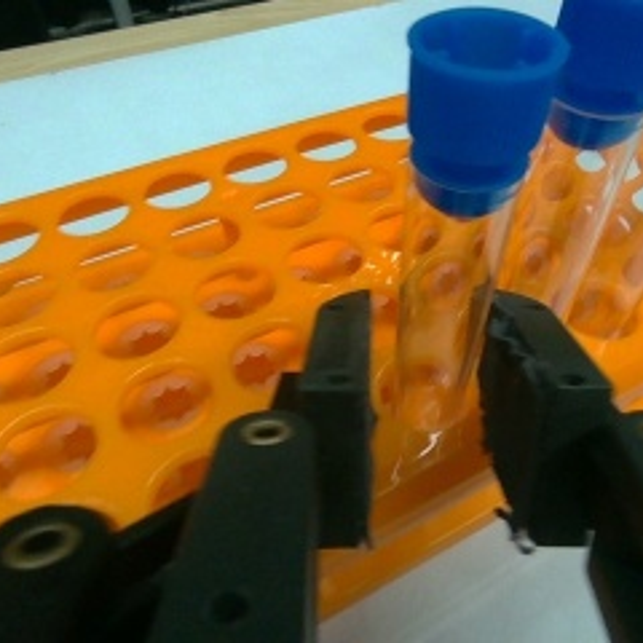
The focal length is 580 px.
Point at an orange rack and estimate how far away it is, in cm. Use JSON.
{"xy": [49, 336], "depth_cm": 12.5}
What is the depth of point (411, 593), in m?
0.13
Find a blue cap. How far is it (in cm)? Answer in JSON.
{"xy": [486, 52], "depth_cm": 5.8}
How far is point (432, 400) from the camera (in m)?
0.09
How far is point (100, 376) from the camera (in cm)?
11.7
